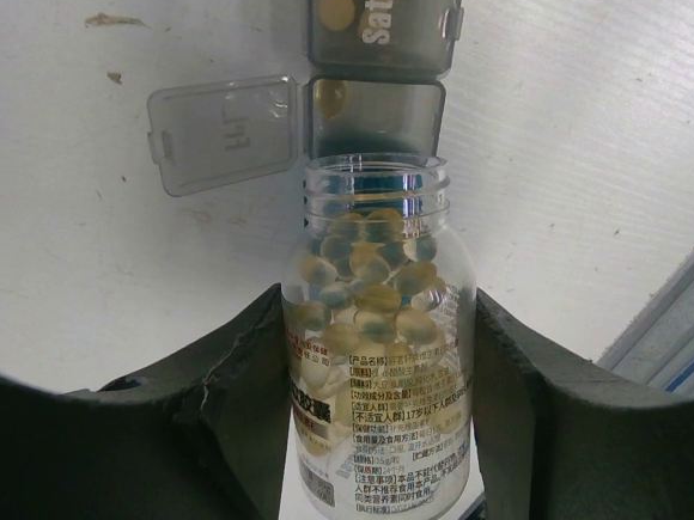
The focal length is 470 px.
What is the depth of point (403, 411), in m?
0.106
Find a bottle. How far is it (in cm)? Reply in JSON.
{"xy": [378, 283], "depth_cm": 10.2}
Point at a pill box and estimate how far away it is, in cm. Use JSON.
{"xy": [384, 14], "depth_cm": 11.7}
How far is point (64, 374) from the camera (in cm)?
21.5
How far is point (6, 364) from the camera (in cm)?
20.8
